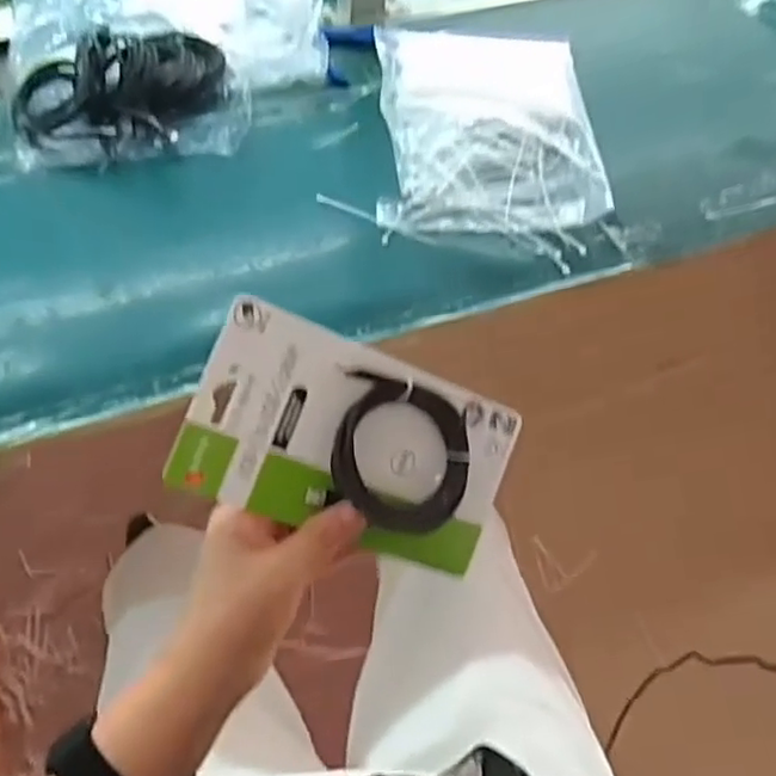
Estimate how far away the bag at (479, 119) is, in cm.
70.6
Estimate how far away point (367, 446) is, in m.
0.386
